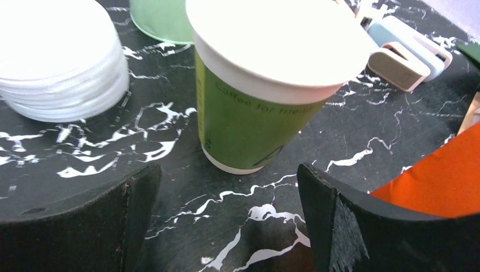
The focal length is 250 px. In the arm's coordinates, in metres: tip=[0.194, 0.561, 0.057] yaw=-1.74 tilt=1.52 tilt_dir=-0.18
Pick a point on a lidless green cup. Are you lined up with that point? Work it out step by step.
Lidless green cup: at (264, 92)
Spot straight below the gripper: (227, 167)
Offset right in the image ≈ 0.005 m
Offset up in the image ≈ -0.002 m
Image right, in the arm's axes = (cos(yaw), sin(yaw)) = (cos(-1.74), sin(-1.74)) = (-0.168, -0.986)
Image up, in the arm's axes = (-sin(yaw), cos(yaw)) = (0.986, -0.168)
Move = offset right × image right + offset up × image up = 0.005 × (-0.168, -0.986) + (-0.002) × (0.986, -0.168) = (-0.003, -0.005) m
Target = tip + move = (0.194, 0.561) + (-0.003, -0.005) = (0.191, 0.556) m
Length of the move = √((-0.003)² + (-0.005)²) = 0.006 m
Lined up (within 0.02 m)? 0.006 < 0.02, so yes
